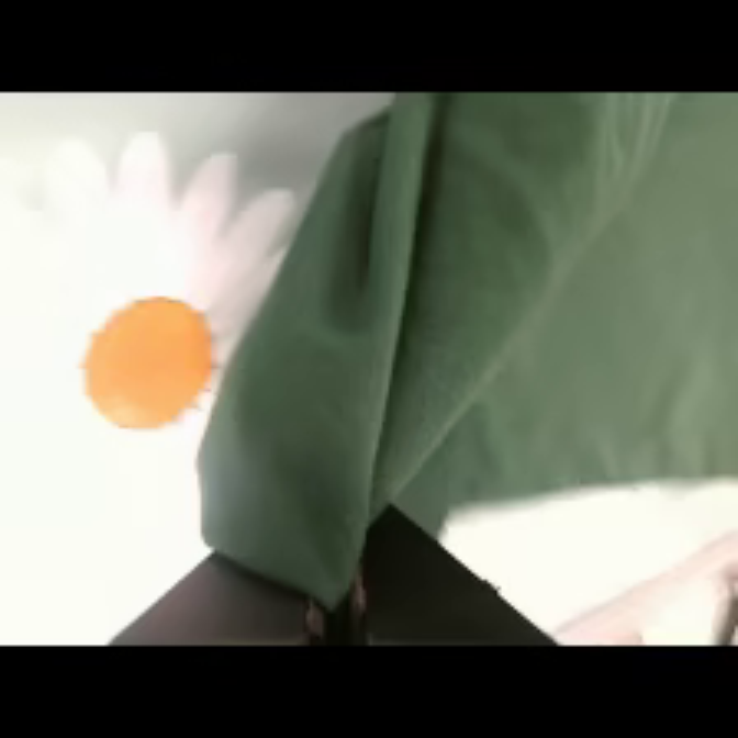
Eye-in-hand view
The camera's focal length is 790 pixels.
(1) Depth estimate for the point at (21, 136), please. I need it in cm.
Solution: 17.4 cm.
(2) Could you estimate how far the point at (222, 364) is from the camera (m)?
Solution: 0.228 m.
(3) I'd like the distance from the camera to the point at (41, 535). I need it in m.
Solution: 0.209 m.
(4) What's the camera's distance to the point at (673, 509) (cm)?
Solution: 46.1 cm.
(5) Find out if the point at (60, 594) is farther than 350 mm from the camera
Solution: No.
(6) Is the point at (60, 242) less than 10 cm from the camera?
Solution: No.
